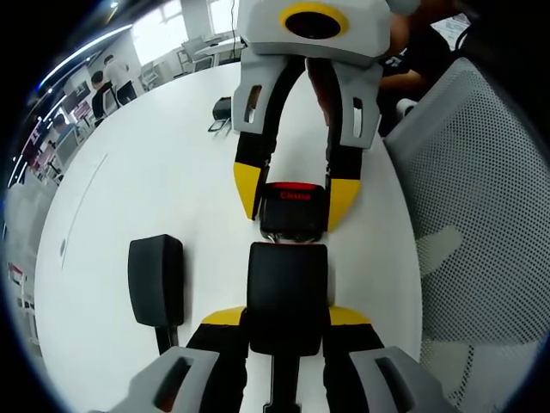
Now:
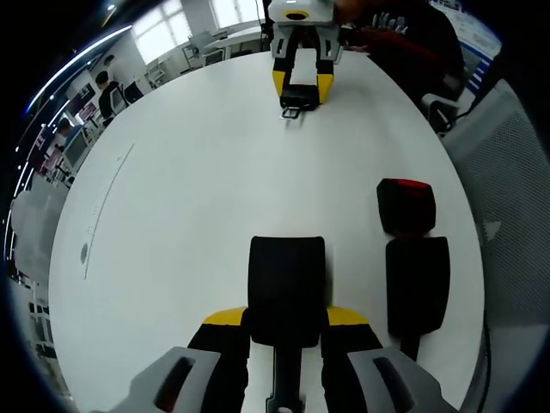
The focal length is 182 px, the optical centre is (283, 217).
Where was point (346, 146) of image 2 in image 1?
hidden
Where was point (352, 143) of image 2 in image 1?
hidden
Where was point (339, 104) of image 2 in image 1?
hidden
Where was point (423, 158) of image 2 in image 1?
hidden
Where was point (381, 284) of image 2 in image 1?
hidden
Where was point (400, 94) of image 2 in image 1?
hidden
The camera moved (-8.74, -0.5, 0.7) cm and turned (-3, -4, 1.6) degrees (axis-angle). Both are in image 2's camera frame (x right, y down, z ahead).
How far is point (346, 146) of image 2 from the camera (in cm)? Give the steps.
Same point in image 1: hidden, so can't triangulate
Estimated depth ~ 18.7 cm
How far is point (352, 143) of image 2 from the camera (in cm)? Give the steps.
Same point in image 1: hidden, so can't triangulate
Estimated depth ~ 18.9 cm
